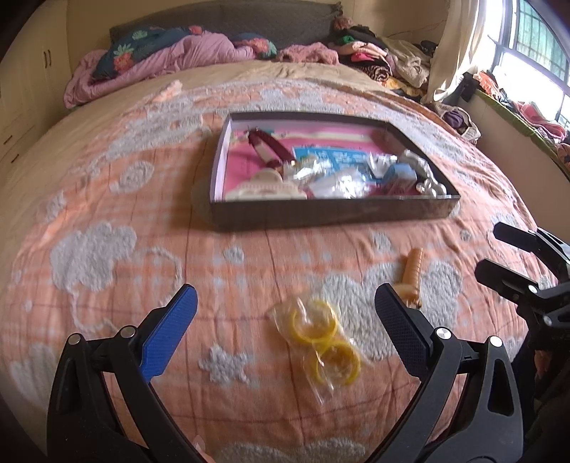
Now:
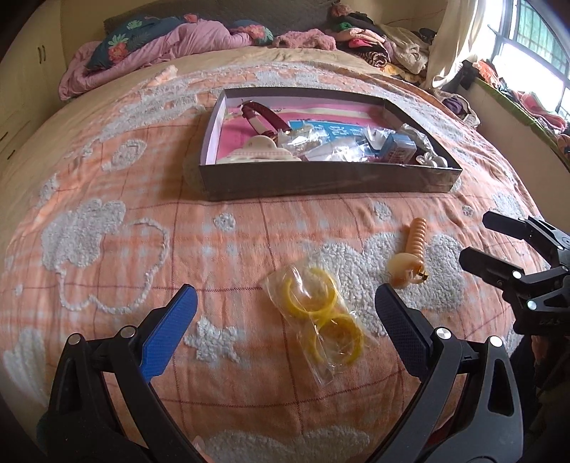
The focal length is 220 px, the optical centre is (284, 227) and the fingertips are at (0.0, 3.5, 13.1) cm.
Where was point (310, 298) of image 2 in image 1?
[313, 327]
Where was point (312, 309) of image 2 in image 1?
[315, 337]
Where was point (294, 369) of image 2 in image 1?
[298, 389]
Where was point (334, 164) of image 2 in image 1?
[337, 200]
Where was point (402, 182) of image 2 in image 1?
[402, 212]
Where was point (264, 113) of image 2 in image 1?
[270, 142]
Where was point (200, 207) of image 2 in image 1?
[209, 239]
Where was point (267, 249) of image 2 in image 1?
[274, 281]
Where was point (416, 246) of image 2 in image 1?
[412, 276]
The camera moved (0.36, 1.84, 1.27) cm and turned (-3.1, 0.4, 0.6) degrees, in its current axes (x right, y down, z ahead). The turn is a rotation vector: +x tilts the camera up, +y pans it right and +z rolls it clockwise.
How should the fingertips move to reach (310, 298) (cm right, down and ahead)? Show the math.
Match in image 1: (313, 327)
Lens distortion: too large to triangulate
Depth by eye ≈ 14.4 cm
Right of the camera ≈ 1.8 cm
Down from the camera ≈ 4.8 cm
Offset = (right, down, depth) − fingertips = (1.8, 4.8, 14.4) − (0.0, 3.5, 13.1) = (1.8, 1.3, 1.3) cm
Would the fingertips close on that exact spot? maybe
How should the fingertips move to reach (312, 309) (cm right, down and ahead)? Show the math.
Match in image 1: (315, 337)
Lens distortion: too large to triangulate
Depth by eye ≈ 13.6 cm
Right of the camera ≈ 1.8 cm
Down from the camera ≈ 5.4 cm
Offset = (right, down, depth) − fingertips = (1.8, 5.4, 13.6) − (0.0, 3.5, 13.1) = (1.8, 1.9, 0.5) cm
Would the fingertips close on that exact spot? no
